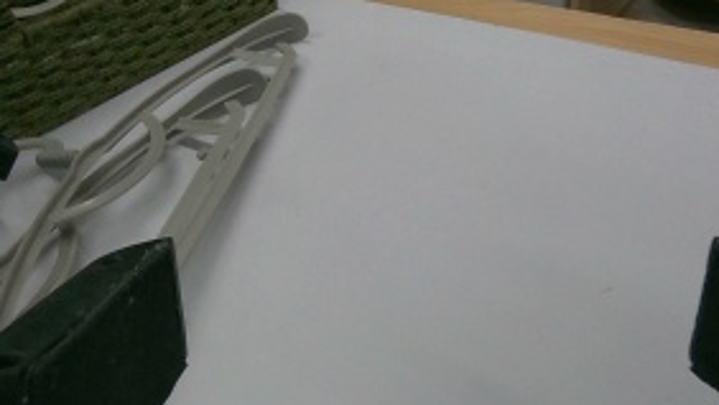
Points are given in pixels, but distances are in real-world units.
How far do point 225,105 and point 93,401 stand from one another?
14.57 inches

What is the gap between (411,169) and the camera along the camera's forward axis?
340 millimetres

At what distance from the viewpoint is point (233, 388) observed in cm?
24.4

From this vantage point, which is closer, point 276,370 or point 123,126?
point 276,370

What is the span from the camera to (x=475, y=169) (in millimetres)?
330

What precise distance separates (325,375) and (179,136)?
234 millimetres

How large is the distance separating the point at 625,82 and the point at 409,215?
0.189 meters

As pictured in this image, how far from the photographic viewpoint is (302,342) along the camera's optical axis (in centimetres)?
25.6

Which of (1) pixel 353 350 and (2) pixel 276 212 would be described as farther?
(2) pixel 276 212

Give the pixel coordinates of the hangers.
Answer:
[217, 136]

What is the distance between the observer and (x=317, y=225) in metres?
0.316

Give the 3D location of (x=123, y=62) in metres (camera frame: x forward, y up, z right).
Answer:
(0.472, 0.116, -0.194)

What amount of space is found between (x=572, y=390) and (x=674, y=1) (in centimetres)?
191.2

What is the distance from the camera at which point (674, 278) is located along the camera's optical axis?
248mm

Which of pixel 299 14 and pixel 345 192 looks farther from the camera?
pixel 299 14

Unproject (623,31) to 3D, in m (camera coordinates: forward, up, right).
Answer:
(0.458, 0.143, 0.221)

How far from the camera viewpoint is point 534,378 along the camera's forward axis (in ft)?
0.730

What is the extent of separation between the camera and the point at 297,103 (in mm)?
423
